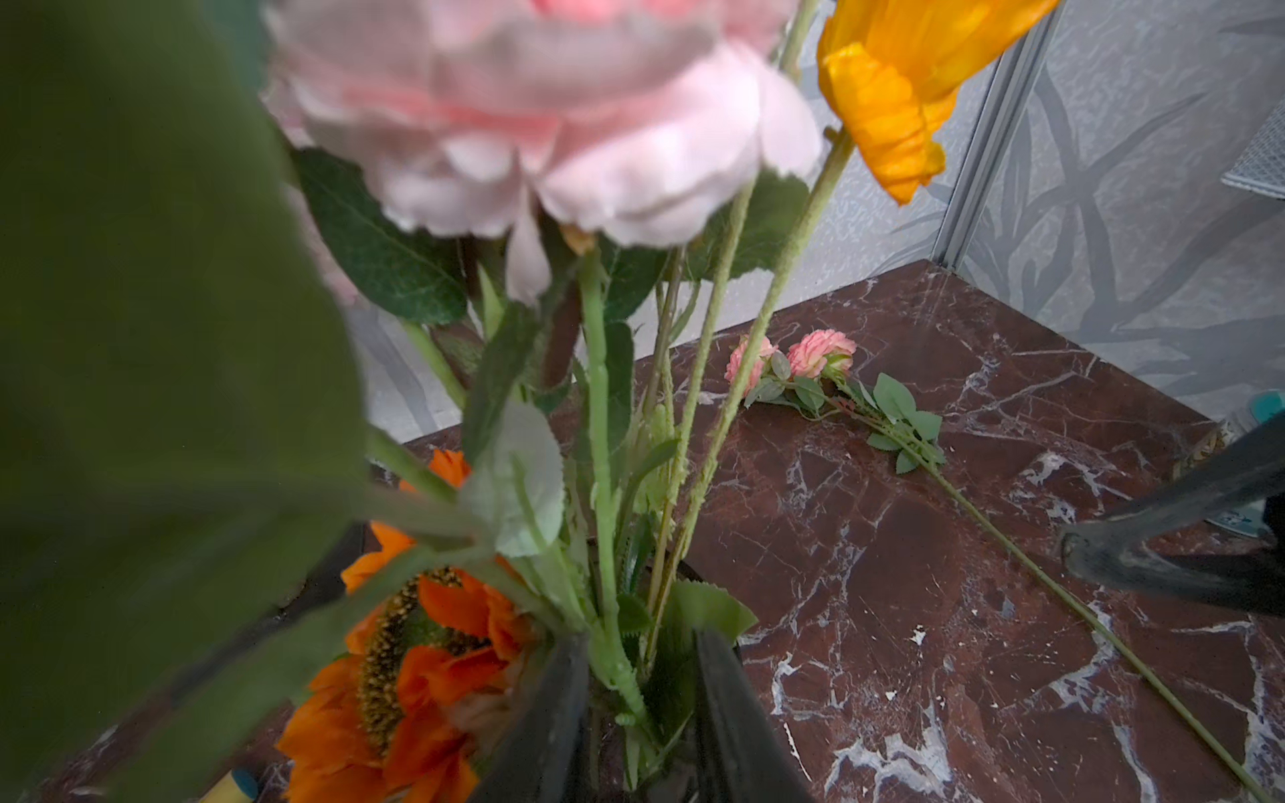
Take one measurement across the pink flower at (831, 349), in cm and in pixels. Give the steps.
Physical span ≈ 7.5 cm
Endpoints: (789, 359), (855, 345)
Span in pixels = sqrt((855 - 789)^2 + (359 - 345)^2) = 67 px
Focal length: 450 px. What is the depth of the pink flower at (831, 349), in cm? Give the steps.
Distance from the camera = focal length * physical span / span in pixels = 450 * 7.5 / 67 = 50.4 cm
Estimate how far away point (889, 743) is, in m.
0.305
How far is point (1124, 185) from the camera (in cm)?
51.9
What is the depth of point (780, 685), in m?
0.334
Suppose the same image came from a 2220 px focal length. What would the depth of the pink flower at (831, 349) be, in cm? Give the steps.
Distance from the camera = focal length * physical span / span in pixels = 2220 * 7.5 / 67 = 248.5 cm
